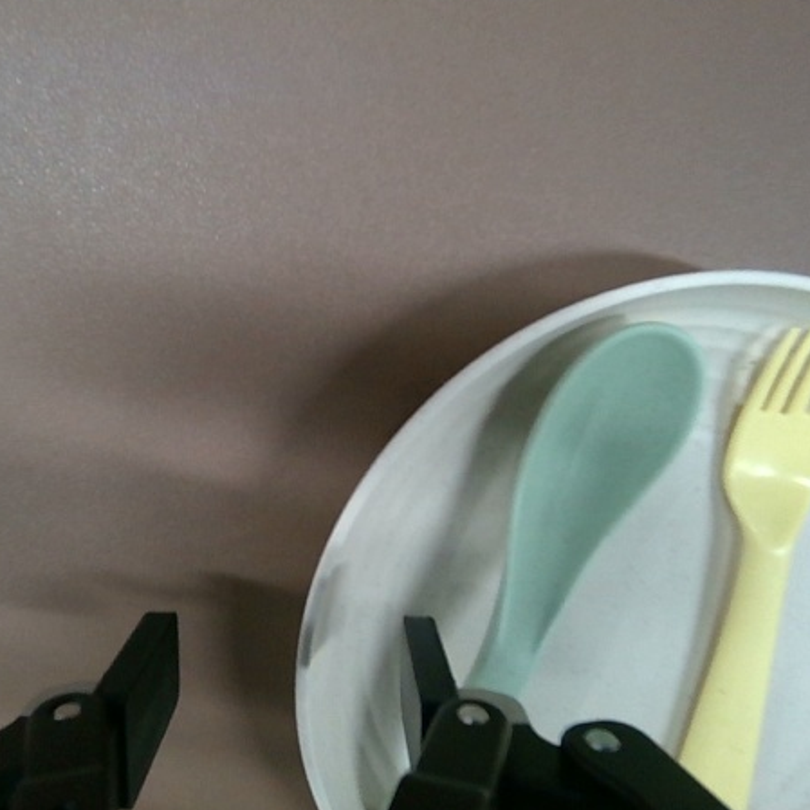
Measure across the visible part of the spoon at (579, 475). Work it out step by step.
Physical size ≈ 7.8 cm
Edges: (496, 602), (674, 330)
Apparent size = √((674 - 496)² + (602 - 330)²) = 325 px
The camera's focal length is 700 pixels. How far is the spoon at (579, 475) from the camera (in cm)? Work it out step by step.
Depth = focal length · physical size / apparent size = 700 · 7.8 / 325 = 16.8 cm
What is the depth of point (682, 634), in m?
0.202
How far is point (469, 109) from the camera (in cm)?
16.7
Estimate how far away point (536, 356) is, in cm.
17.1
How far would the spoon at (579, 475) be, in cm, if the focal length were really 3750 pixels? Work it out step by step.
Depth = focal length · physical size / apparent size = 3750 · 7.8 / 325 = 90.0 cm
